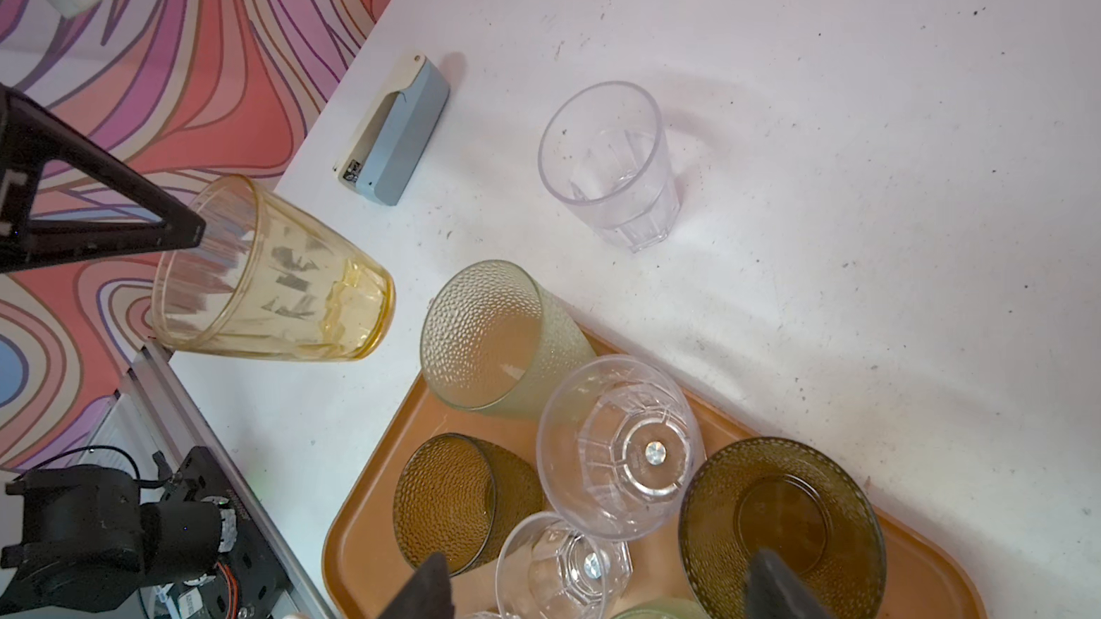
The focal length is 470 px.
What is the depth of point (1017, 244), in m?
0.268
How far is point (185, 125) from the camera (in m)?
0.554
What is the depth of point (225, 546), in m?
0.425
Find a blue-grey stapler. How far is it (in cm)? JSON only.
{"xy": [395, 128], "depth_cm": 47.2}
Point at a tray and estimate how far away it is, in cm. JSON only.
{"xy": [930, 604], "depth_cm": 23.7}
